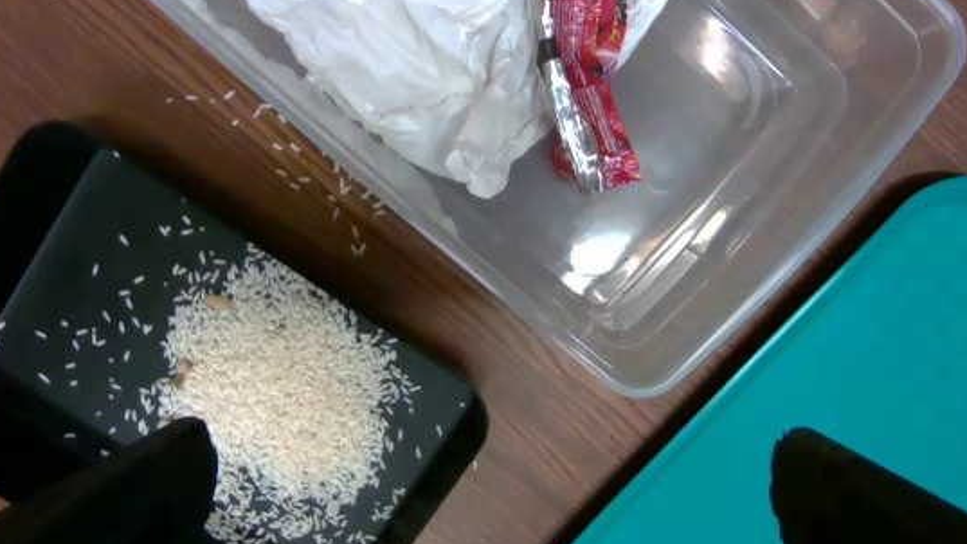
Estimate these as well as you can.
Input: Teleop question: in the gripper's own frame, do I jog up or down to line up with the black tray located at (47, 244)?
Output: down
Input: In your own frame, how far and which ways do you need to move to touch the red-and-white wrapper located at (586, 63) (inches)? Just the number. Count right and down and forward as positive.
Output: 1.6, -1.1, 8.1
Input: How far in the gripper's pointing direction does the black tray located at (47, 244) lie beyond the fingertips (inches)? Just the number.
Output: 8.6
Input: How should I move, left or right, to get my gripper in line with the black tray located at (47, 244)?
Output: left
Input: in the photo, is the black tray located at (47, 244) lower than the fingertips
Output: no
